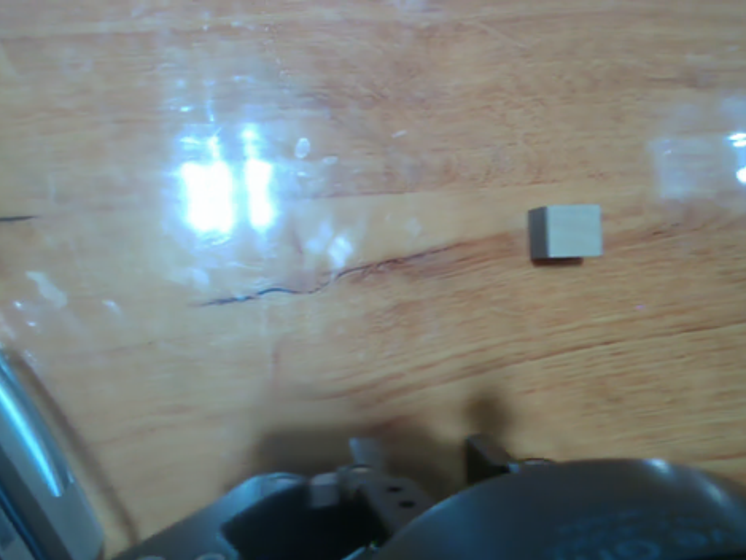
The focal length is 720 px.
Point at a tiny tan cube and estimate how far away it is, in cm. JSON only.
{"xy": [567, 237], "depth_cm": 40.4}
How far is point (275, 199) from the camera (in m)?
0.423
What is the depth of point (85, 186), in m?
0.416
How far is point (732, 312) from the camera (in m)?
0.440
